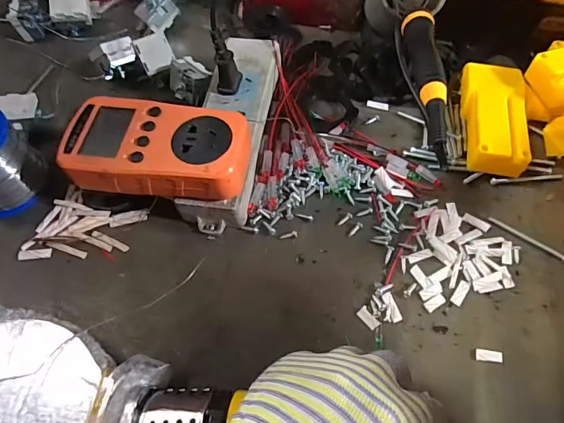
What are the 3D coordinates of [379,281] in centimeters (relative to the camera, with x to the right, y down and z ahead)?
(7.3, 5.2, 30.3)

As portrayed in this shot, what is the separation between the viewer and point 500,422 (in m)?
0.26

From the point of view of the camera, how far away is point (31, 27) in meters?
0.43

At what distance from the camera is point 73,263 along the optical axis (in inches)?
12.53

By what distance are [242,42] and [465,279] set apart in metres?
0.28

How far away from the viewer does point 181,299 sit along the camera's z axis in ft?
0.98

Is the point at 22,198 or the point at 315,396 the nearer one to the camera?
the point at 315,396

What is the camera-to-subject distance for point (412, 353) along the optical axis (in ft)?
0.91

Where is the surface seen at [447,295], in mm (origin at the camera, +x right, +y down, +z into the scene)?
(122, 61, 295)

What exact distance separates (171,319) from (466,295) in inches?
8.47

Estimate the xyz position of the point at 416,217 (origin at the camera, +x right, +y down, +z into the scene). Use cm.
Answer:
(10.9, 0.5, 32.6)

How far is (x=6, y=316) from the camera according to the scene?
26.0 centimetres

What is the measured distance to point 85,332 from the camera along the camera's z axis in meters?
0.27

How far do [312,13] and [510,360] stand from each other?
1.198 ft

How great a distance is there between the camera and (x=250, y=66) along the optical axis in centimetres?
36.7

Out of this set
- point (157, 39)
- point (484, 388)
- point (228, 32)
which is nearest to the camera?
point (484, 388)

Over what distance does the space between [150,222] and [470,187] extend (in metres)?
0.27

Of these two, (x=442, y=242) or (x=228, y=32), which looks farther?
(x=228, y=32)

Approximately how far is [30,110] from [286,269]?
0.26 meters

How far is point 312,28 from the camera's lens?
0.44 m

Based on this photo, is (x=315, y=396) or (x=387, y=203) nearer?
(x=315, y=396)

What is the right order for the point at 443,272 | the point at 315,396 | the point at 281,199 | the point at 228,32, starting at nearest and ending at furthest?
the point at 315,396
the point at 443,272
the point at 281,199
the point at 228,32

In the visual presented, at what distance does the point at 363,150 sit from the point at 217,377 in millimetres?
217
